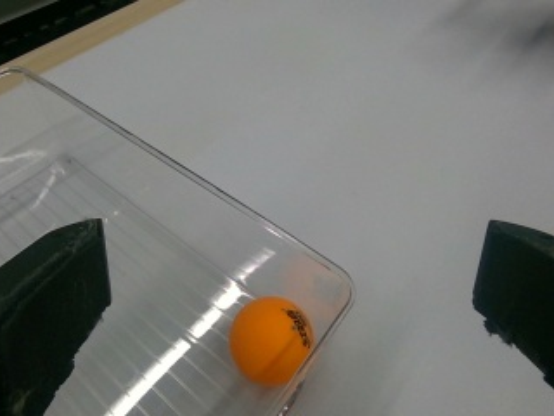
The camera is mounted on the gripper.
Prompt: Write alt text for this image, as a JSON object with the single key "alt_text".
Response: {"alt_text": "Orange ball in the corner of a clear plastic tray on a pale surface, seen between two dark gripper fingers"}

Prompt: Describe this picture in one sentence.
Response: An orange ball with black lettering sits in the corner of a clear plastic tray on a pale surface, with dark gripper fingers at the left and right edges.

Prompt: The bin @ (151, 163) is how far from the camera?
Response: Roughly 8.0 inches.

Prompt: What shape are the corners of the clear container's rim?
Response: Rounded

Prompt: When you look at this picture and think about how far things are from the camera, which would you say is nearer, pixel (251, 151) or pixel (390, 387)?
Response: Pixel (390, 387).

